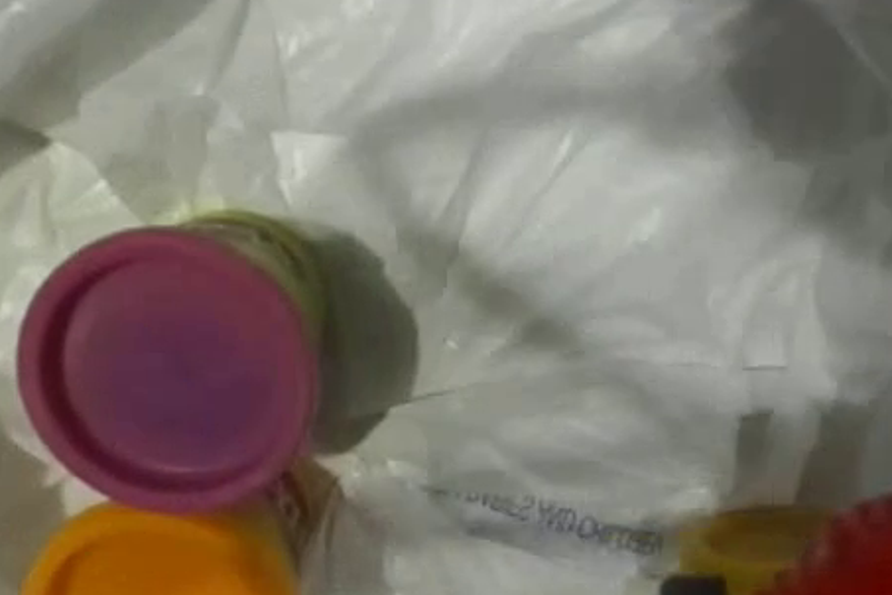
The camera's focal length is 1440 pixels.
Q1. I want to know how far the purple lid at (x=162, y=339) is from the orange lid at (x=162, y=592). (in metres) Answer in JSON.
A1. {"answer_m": 0.050}

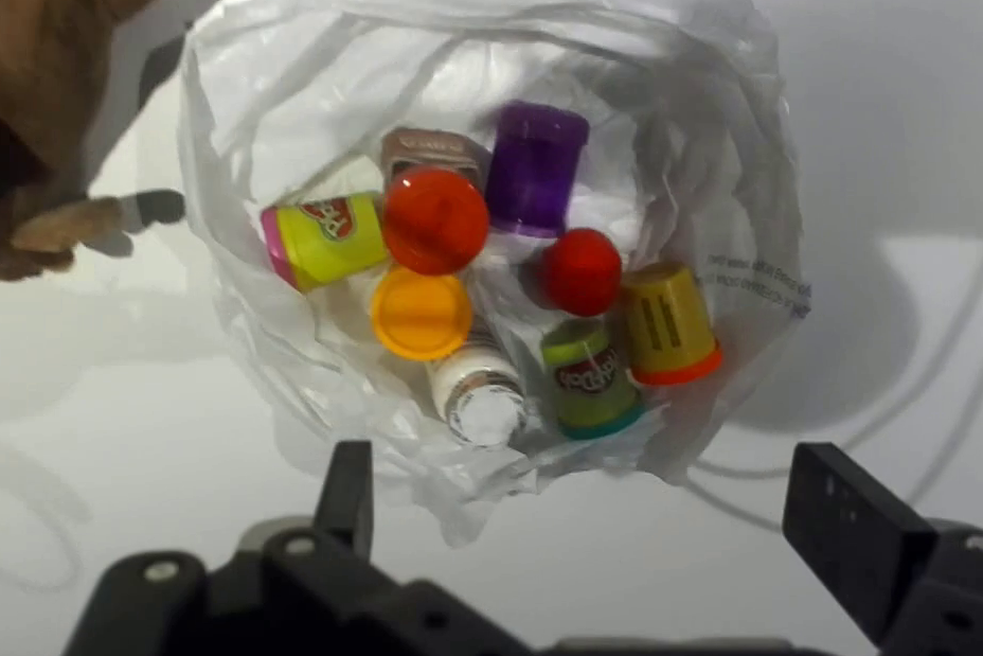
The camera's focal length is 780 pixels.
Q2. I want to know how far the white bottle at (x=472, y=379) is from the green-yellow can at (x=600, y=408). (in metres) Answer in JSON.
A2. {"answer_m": 0.091}

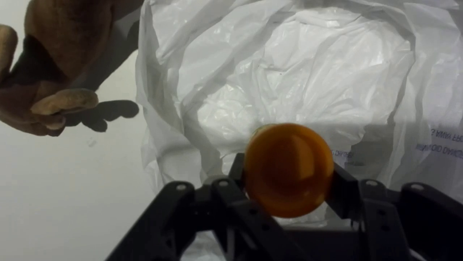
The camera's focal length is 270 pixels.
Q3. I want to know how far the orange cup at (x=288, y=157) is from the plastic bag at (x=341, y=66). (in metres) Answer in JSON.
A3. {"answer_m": 0.150}

